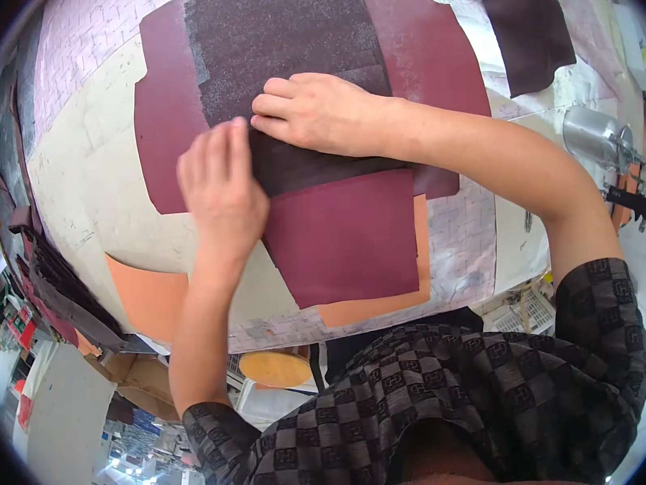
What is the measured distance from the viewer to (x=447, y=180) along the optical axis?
320mm

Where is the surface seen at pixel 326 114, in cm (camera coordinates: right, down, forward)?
(0.2, -11.9, 21.0)

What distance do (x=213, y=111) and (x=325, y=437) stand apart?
15.20 inches

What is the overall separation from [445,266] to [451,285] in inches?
2.19

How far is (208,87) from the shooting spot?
0.237m

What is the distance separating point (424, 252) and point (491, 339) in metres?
0.212

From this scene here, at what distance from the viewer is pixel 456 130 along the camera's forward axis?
0.612 ft

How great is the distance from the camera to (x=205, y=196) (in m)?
0.238

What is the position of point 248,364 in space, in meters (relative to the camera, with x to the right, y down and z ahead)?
(-0.288, 0.466, 0.836)

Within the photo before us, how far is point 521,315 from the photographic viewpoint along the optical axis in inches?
57.66

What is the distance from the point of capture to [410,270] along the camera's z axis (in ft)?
1.263

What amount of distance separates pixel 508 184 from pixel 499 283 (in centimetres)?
37.8

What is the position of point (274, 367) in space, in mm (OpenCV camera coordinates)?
(-180, 455, 808)

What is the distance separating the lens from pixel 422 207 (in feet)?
1.139

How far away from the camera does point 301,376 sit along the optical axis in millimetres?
879

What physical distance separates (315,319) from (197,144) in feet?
1.225

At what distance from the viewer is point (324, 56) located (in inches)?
8.94

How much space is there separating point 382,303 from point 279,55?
0.511 metres
